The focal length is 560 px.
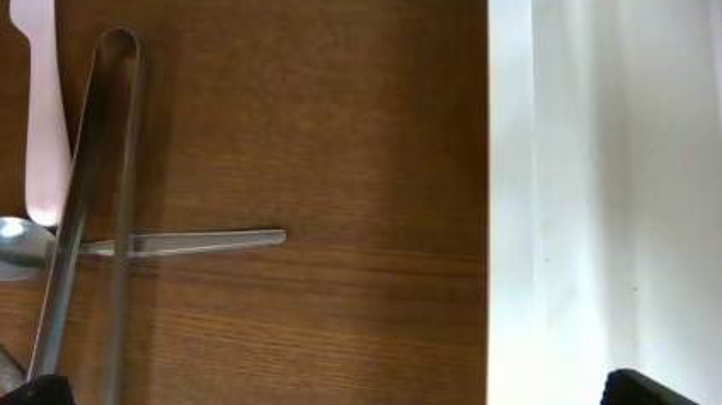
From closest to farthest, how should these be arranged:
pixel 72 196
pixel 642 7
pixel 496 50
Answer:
pixel 496 50 < pixel 72 196 < pixel 642 7

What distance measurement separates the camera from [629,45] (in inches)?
10.61

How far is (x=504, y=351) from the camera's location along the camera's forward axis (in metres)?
0.19

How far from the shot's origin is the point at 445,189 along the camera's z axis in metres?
0.25

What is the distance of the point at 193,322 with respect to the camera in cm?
23.4

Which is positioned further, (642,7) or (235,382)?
(642,7)

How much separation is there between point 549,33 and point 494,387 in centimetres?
17.6

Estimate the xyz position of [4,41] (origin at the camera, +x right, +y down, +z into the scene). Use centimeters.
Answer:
(-17.5, -7.9, 26.4)

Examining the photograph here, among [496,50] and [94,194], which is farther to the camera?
[94,194]

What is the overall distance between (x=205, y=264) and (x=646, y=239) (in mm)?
194

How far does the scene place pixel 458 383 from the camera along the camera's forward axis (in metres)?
0.23

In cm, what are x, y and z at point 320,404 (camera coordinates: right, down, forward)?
(-1.7, 8.4, 22.8)

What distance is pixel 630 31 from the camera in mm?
270

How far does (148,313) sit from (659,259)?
0.22m

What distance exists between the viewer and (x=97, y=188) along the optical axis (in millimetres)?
247

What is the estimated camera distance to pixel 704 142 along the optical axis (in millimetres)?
222

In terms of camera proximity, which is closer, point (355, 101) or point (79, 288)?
point (79, 288)

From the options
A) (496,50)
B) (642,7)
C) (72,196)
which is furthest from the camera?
(642,7)

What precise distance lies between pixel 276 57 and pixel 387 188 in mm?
85

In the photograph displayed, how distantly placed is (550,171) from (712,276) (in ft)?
0.25

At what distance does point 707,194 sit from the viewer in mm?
218

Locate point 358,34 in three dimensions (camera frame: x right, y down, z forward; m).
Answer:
(-0.002, -0.083, 0.273)

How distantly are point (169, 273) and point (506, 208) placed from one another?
0.473ft
